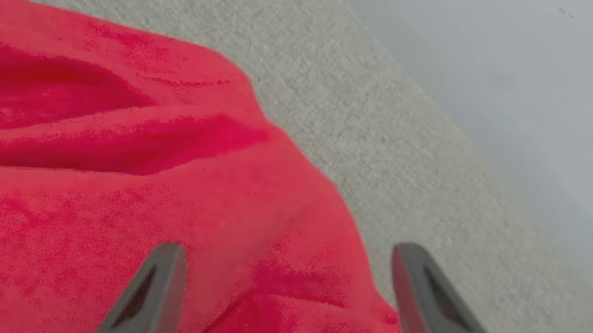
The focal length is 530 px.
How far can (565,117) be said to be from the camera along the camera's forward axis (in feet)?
1.263

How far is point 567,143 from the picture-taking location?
396 mm

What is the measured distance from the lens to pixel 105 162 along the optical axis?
15.6 centimetres

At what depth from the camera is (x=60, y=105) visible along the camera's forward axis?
0.166 metres

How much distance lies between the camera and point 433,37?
40.0 cm

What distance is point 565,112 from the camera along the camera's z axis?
0.382 metres
